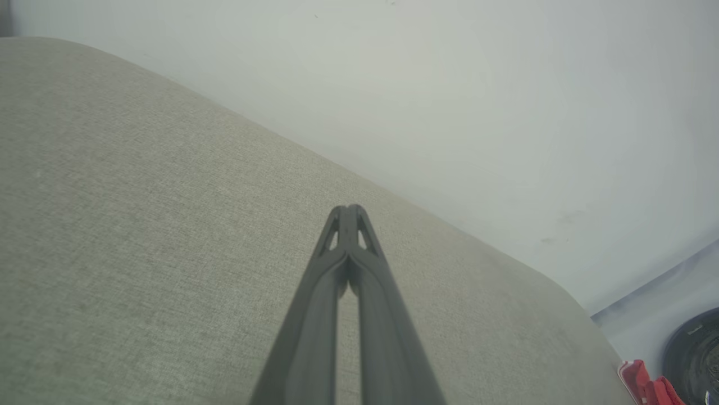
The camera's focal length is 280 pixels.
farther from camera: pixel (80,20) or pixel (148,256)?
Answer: pixel (80,20)
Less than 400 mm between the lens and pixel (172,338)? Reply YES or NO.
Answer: YES
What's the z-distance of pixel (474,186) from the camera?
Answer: 704 mm
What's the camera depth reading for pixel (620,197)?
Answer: 734 mm
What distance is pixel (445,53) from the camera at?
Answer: 536 mm
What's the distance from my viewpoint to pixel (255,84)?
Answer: 568 mm
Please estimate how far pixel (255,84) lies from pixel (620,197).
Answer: 971 mm
